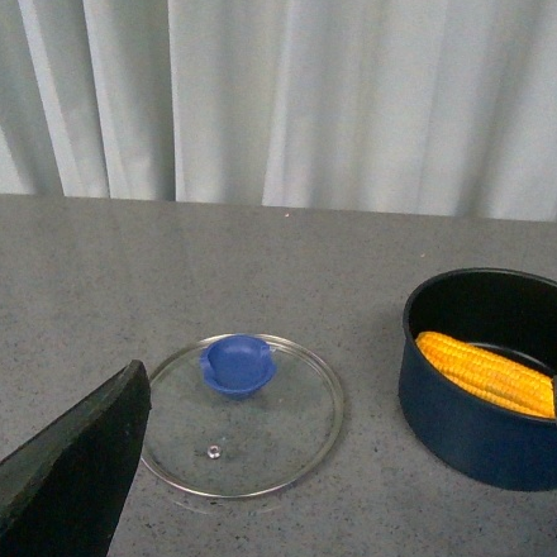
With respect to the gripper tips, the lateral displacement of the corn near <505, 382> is 0.141m to the right.
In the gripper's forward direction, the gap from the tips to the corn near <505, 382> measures 0.201m.
